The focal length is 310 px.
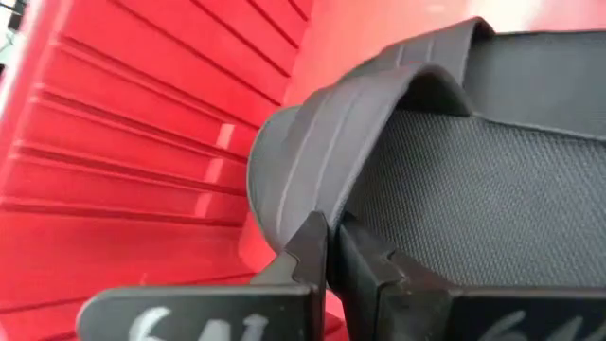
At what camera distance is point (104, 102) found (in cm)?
17.9

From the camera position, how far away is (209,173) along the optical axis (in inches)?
9.66

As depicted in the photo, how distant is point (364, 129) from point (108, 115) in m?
0.160

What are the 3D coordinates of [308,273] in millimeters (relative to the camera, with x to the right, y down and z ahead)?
(1, 21, 63)

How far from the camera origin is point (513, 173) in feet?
0.401

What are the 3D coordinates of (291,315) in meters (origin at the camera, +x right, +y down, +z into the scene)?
(-0.002, 0.016, 0.035)

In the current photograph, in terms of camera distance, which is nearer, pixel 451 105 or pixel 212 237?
pixel 451 105

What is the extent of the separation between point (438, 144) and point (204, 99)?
16.7 cm

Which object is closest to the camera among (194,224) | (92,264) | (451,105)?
(451,105)

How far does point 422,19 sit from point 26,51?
275 mm

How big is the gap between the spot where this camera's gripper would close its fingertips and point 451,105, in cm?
7.8

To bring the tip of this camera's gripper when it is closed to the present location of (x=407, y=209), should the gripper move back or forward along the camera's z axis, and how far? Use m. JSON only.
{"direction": "forward", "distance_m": 0.024}

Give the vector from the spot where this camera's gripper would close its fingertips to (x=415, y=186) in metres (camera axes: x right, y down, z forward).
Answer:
(0.039, -0.014, 0.027)

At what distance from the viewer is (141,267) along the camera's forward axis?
0.200m

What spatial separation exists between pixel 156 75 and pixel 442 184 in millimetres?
183

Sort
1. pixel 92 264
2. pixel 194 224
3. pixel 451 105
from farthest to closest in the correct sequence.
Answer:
1. pixel 194 224
2. pixel 92 264
3. pixel 451 105

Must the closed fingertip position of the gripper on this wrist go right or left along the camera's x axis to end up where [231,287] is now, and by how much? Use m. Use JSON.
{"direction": "left", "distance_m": 0.019}

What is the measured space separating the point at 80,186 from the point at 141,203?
3.8 centimetres

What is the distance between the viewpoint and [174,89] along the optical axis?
0.210 metres

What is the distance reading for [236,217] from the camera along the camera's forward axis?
0.276 metres

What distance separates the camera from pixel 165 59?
0.200 m

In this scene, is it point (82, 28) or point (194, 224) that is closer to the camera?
point (82, 28)

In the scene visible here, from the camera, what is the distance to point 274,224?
13.1 centimetres

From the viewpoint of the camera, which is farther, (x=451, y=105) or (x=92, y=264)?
(x=92, y=264)

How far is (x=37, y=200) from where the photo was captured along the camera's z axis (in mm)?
164

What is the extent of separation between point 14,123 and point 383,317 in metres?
0.193

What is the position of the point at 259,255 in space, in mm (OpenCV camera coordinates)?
(-41, 74, 279)
